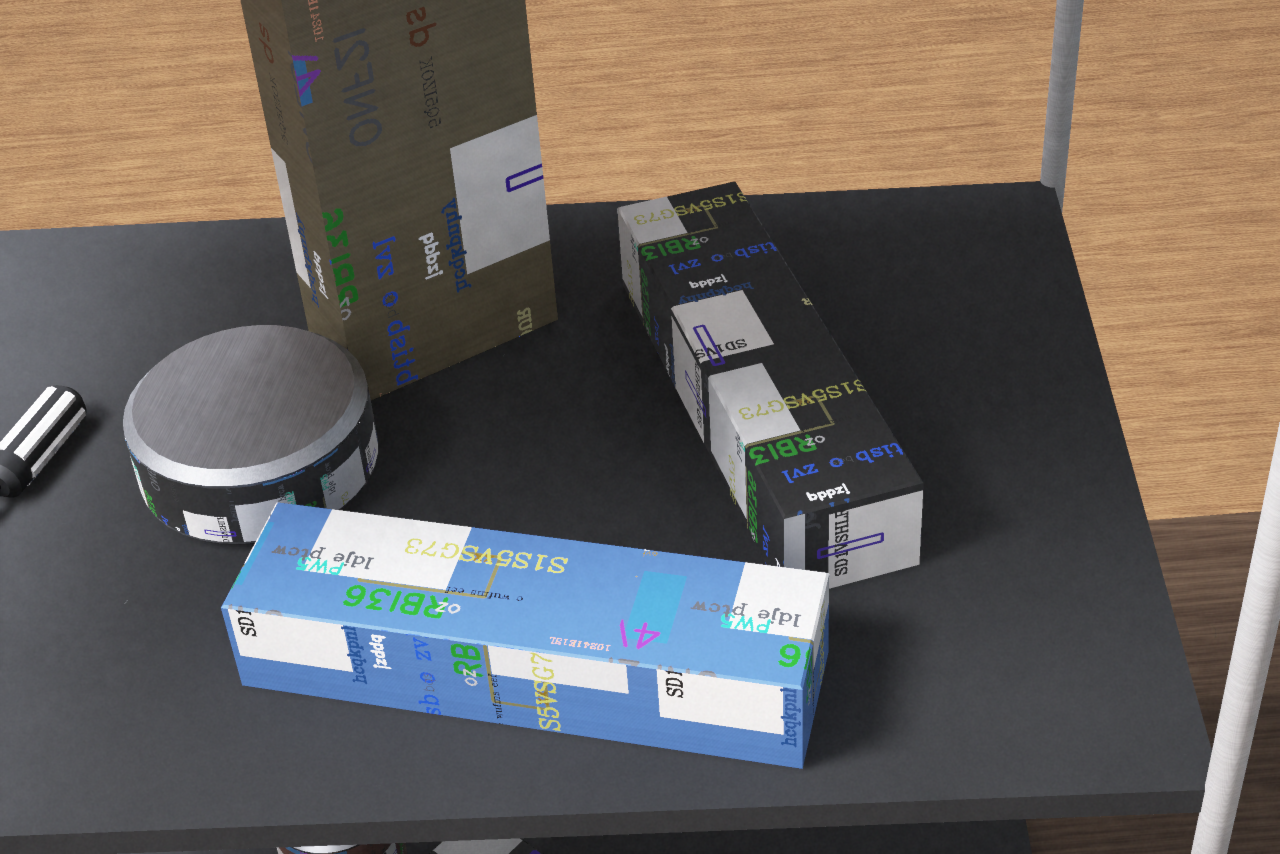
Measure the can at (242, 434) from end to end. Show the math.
Actual span ≈ 8.2 cm
Opposite edges: (134, 467), (369, 397)
Apparent span = √((369 - 134)² + (467 - 397)²) = 245 px
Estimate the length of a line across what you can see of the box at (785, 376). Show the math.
Actual span ≈ 5.9 cm
Opposite edges: (694, 424), (839, 349)
Apparent span = √((839 - 694)² + (424 - 349)²) = 163 px
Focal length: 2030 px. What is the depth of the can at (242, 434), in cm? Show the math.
Distance from the camera = focal length · actual span / apparent span = 2030 · 8.2 / 245 = 67.9 cm
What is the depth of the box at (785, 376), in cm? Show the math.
Distance from the camera = focal length · actual span / apparent span = 2030 · 5.9 / 163 = 73.5 cm
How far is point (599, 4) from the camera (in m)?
3.422
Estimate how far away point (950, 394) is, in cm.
73.7
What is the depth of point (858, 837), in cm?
98.3
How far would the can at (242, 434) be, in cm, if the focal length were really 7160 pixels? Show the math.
Distance from the camera = focal length · actual span / apparent span = 7160 · 8.2 / 245 = 239.6 cm
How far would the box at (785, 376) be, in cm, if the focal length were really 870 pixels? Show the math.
Distance from the camera = focal length · actual span / apparent span = 870 · 5.9 / 163 = 31.5 cm
